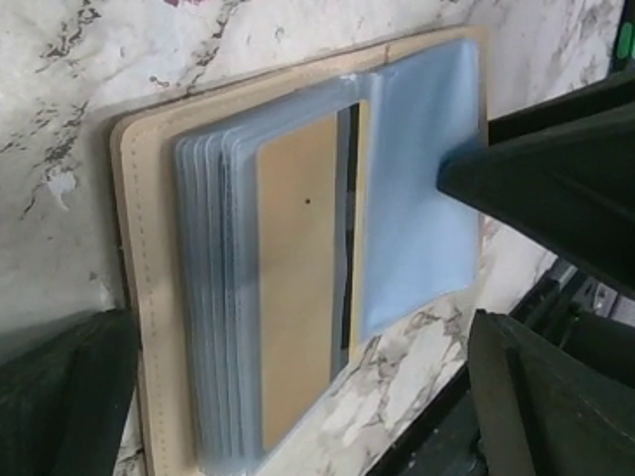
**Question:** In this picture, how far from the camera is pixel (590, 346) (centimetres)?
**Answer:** That's 45.3 cm.

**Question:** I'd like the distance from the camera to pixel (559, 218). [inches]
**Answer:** The camera is 9.0 in from pixel (559, 218).

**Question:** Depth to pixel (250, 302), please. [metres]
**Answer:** Maybe 0.160 m.

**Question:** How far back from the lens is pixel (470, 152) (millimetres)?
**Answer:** Pixel (470, 152) sits about 241 mm away.

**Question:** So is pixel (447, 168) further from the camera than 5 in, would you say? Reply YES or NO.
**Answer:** YES

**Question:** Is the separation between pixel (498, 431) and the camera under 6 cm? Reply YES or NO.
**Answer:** NO

